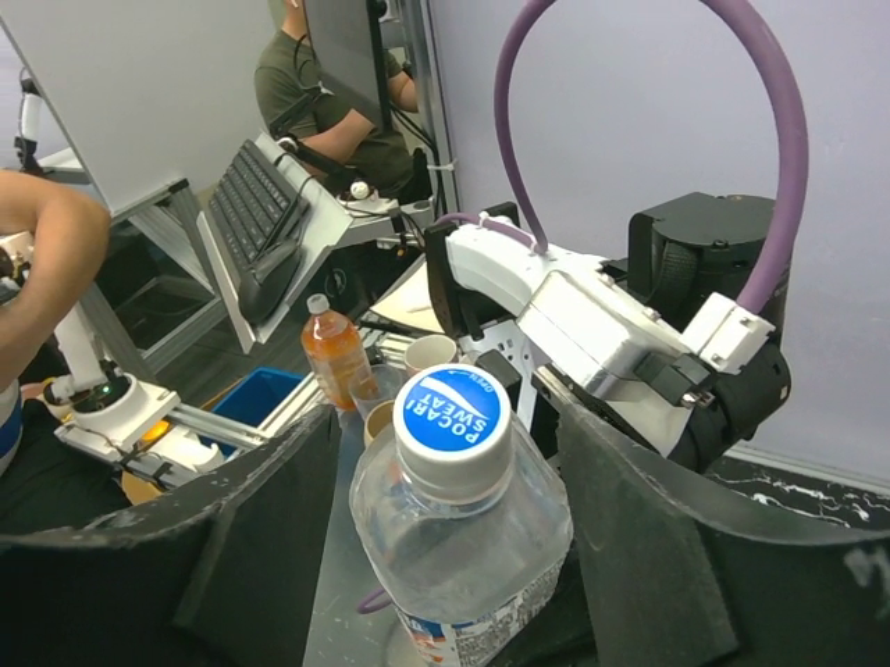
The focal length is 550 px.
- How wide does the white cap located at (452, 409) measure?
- About 2.7 cm across.
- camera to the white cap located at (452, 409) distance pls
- It's 13.4 cm away.
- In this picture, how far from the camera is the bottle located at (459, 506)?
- Somewhere near 14.0 cm.
